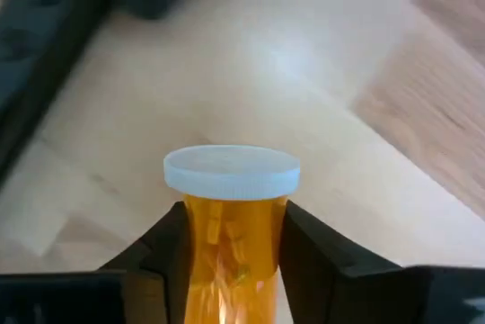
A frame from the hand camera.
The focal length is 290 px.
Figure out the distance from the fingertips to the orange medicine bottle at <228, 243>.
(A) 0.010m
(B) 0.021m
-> (B) 0.021m
